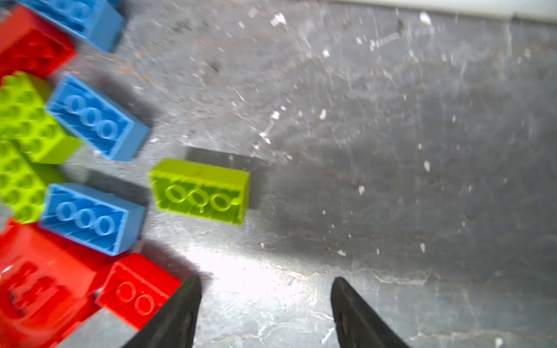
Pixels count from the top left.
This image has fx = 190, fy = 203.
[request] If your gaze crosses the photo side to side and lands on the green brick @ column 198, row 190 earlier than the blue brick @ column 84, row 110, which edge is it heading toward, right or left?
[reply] left
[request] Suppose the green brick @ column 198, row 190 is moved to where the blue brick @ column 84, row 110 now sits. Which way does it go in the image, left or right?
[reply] left
